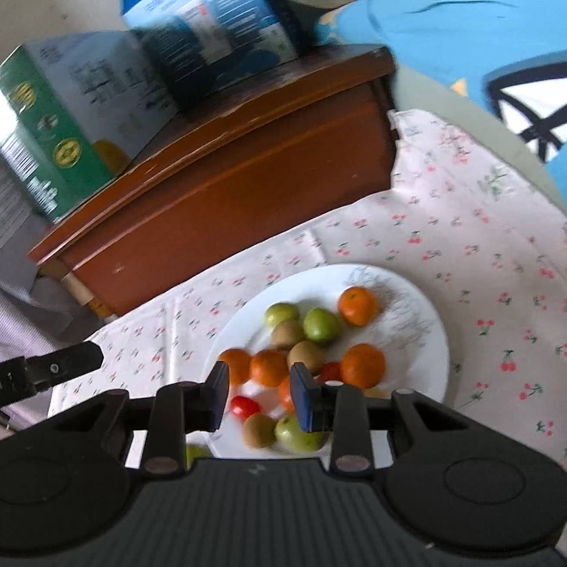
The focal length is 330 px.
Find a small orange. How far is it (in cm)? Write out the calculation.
Position in the image: (359, 305)
Edges: (344, 318), (371, 291)
Apparent size = sqrt((371 - 344)**2 + (318 - 291)**2) = 38 px
Actual size ~ 3.0 cm
Distance from the camera = focal length * actual size / apparent size = 330 * 3.0 / 38 = 26.1 cm
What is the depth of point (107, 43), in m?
0.333
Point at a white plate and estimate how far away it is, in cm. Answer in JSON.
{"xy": [409, 331], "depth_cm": 22.6}
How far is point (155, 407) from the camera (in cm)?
7.9
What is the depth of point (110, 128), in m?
0.313
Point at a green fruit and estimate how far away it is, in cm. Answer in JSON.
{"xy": [288, 434], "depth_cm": 20.1}
